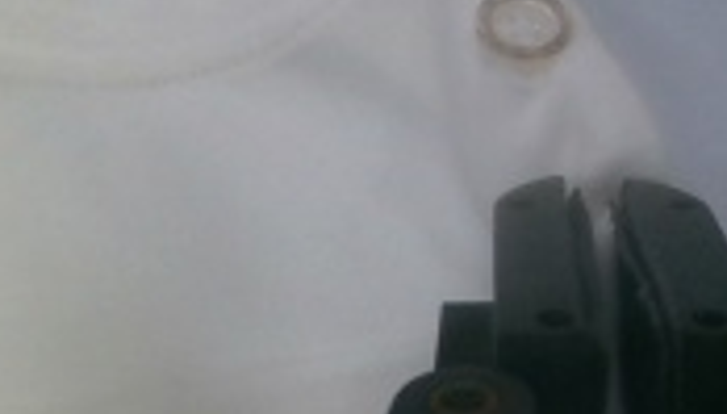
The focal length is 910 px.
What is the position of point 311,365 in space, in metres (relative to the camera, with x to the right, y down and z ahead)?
(-0.006, 0.020, 0.114)

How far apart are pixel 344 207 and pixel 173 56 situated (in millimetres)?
39

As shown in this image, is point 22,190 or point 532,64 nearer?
point 532,64

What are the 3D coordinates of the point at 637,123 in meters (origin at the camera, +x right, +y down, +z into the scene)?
(0.029, -0.009, 0.094)

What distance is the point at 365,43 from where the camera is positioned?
5.11 inches

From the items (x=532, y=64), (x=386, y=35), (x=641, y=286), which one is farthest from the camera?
(x=386, y=35)

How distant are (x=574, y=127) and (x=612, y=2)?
3.8 cm

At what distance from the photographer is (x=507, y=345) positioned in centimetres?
7.2

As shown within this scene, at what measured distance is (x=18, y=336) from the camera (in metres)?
0.13

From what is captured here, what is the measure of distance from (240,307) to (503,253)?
4.7 cm

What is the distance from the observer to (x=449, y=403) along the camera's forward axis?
0.07 meters

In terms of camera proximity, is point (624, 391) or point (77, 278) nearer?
point (624, 391)

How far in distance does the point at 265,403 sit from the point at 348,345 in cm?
1.2

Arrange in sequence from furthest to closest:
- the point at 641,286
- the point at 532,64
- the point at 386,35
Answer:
the point at 386,35 → the point at 532,64 → the point at 641,286

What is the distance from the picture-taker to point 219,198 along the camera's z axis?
128mm

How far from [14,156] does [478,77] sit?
7.5 cm

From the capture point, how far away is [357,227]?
120mm

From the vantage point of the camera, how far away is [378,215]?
119mm

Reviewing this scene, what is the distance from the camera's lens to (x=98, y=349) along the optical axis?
12.5 cm

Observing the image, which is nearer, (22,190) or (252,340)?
(252,340)

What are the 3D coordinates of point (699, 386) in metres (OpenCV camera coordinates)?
(0.026, 0.014, 0.068)

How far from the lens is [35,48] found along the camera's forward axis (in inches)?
5.92
